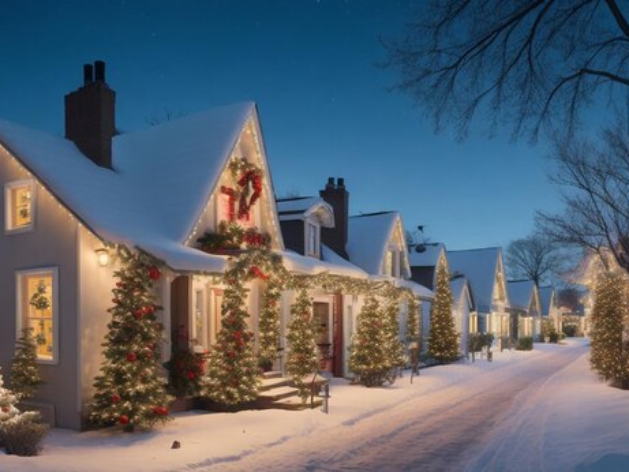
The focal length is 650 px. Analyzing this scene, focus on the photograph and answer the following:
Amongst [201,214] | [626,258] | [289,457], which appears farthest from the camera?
[626,258]

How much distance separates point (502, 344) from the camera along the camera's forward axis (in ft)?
144

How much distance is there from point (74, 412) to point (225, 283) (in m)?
4.06

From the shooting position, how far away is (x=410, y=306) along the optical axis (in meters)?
27.1

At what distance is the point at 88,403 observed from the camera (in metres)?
12.8

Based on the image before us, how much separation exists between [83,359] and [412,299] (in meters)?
14.4

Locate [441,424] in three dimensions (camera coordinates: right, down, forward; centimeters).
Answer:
(269, 401, 1376)

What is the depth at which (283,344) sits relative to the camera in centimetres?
1831

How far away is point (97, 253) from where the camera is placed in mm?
13028

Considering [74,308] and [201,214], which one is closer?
[74,308]

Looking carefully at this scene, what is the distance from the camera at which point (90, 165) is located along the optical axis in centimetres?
1604

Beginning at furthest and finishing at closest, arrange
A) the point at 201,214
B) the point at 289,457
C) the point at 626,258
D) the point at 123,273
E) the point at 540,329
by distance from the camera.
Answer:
the point at 540,329, the point at 626,258, the point at 201,214, the point at 123,273, the point at 289,457

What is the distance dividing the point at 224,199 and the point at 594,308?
40.8 ft

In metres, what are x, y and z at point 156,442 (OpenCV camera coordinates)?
(-2.72, 3.56, 11.27)

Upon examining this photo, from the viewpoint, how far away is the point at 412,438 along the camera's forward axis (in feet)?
40.1

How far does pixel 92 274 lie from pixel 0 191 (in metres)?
3.60

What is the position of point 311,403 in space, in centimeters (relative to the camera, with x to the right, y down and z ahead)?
(-6, 388, 1514)

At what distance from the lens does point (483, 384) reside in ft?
73.7

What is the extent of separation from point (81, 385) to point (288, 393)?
5.14 metres

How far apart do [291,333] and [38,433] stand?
7.06m

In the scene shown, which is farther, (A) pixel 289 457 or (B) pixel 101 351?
(B) pixel 101 351

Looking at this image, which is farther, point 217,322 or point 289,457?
point 217,322

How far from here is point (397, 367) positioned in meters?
22.4
